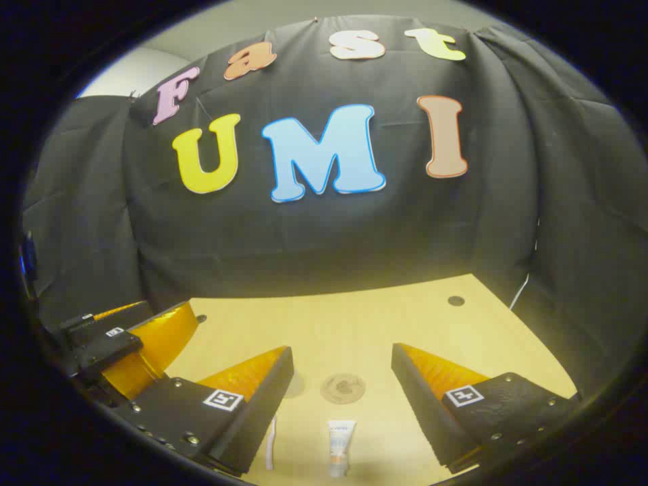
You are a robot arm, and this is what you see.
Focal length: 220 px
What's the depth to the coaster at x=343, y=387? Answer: 0.337 meters
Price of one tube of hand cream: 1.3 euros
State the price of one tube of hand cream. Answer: 1.3 euros
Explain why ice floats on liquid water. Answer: Ice floats because it is less dense than liquid water.
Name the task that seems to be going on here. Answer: Possibly picking up a small tube from the table
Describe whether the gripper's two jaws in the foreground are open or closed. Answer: The two jaws are open, with a wide gap between them.
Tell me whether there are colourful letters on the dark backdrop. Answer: Yes, there are.
